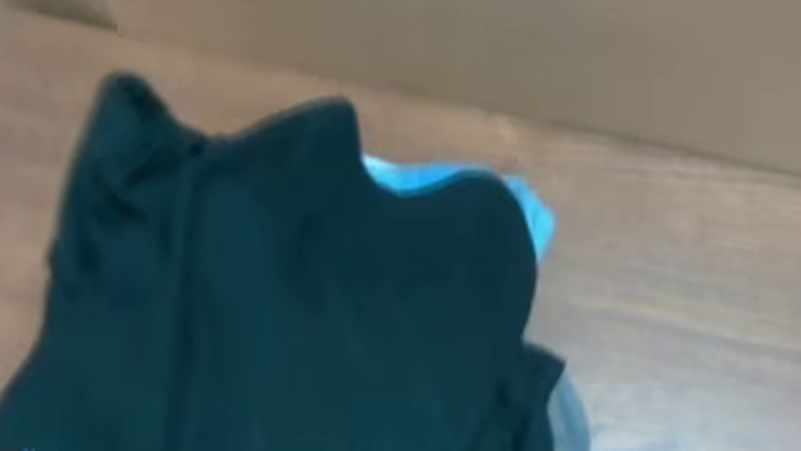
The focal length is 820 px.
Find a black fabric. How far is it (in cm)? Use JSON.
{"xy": [274, 397], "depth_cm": 35.2}
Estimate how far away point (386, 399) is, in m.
0.361
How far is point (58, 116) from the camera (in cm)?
69.7
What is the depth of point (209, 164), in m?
0.402
